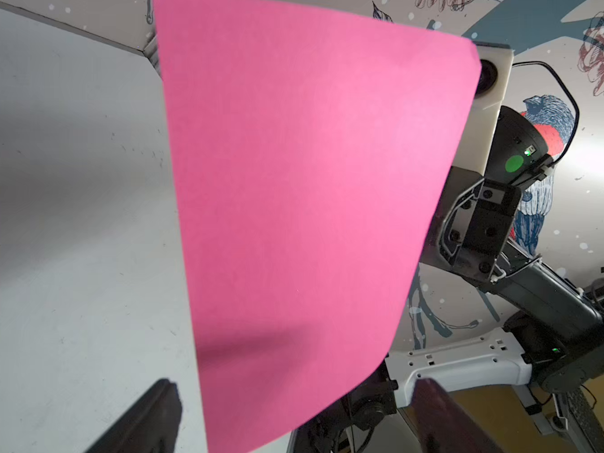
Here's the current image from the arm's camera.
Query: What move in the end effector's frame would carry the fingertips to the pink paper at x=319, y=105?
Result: right: 0.005 metres, up: 0.078 metres and forward: 0.016 metres
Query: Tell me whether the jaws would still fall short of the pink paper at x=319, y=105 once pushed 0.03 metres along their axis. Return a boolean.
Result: false
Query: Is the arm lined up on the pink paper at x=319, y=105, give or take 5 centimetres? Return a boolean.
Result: false
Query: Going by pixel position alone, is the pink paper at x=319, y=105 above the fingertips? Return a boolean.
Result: true
